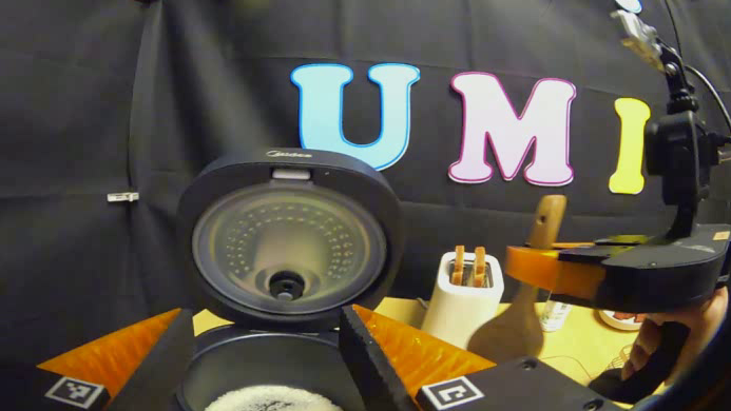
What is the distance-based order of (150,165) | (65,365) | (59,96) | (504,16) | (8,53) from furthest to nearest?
1. (150,165)
2. (504,16)
3. (59,96)
4. (8,53)
5. (65,365)

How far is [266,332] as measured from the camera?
38.4 cm

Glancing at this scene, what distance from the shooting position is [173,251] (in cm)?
89.4

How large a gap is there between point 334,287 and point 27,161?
0.75 m

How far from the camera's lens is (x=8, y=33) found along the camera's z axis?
31.5cm

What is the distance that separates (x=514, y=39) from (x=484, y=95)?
0.21 meters

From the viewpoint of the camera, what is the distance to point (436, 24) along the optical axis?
0.77 metres

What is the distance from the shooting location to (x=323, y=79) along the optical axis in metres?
0.80

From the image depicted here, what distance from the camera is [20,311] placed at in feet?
1.52

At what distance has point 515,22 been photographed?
74.7 cm

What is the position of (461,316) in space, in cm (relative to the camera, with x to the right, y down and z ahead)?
(18.1, 22.4, 55.8)

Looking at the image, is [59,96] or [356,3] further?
[356,3]

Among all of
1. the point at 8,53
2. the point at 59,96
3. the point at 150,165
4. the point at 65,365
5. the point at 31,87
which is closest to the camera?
the point at 65,365

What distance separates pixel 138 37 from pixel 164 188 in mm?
567

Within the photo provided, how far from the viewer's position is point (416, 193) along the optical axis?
849mm

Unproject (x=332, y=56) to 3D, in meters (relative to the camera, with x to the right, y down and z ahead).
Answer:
(-0.068, -0.436, 0.795)

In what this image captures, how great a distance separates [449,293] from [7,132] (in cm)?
97.8

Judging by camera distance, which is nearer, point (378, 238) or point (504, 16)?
point (378, 238)

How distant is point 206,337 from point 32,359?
0.72 meters

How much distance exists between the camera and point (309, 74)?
801mm

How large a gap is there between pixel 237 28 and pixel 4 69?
0.66m

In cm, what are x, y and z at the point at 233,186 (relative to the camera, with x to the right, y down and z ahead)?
(-11.8, -1.9, 28.7)

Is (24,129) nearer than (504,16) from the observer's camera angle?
Yes
